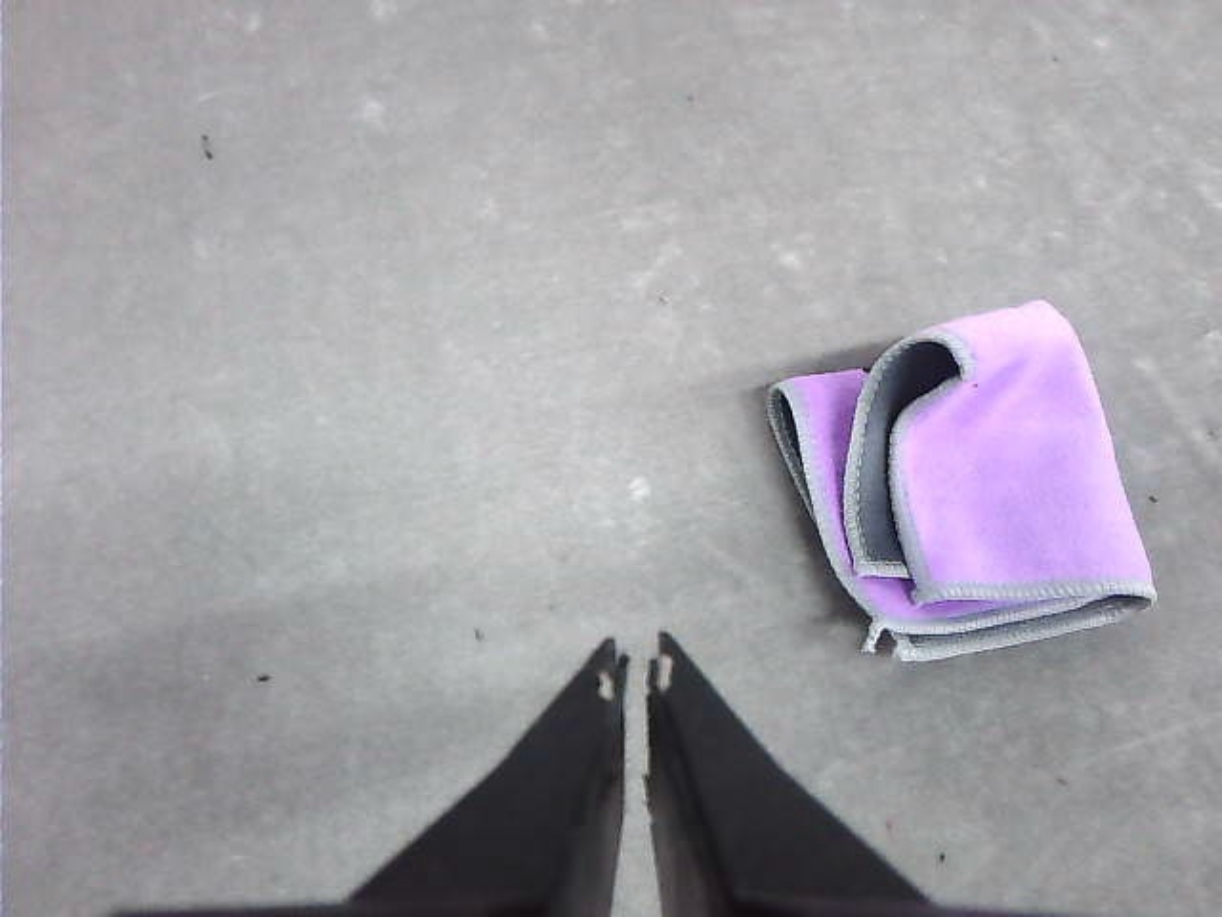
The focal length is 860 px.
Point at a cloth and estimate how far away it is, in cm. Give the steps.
Location: (957, 476)
Opposite edges: (910, 336), (1013, 645)
Span in pixels = √((1013 - 910)² + (645 - 336)²) = 326 px
Real span ≈ 12.6 cm
Distance from the camera = focal length × real span / span in pixels = 860 × 12.6 / 326 = 33.2 cm
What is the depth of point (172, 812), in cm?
28.0
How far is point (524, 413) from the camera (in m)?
0.36
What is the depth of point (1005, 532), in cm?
34.6
